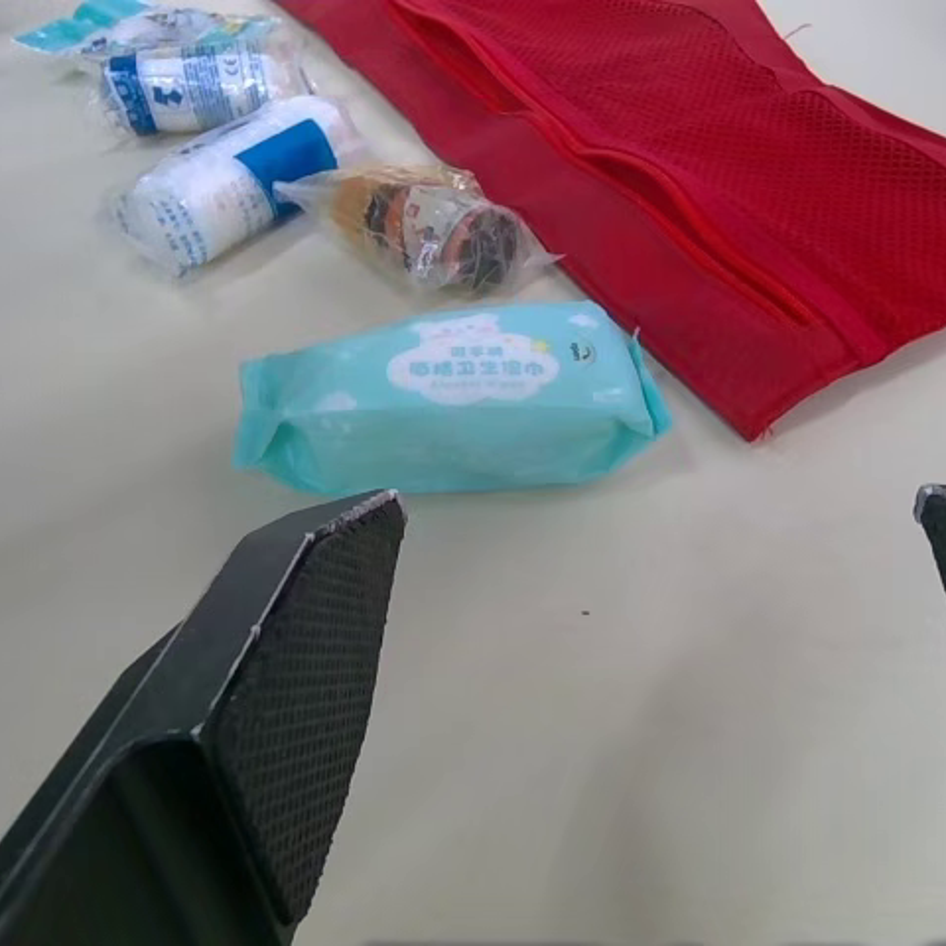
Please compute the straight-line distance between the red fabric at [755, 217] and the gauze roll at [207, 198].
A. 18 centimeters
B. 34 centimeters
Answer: A.
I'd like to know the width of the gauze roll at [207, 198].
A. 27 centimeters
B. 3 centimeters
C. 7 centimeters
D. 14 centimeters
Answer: B.
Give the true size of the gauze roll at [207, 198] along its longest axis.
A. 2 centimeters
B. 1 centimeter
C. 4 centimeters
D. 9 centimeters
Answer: D.
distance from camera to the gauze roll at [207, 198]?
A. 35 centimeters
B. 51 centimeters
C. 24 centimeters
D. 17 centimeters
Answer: C.
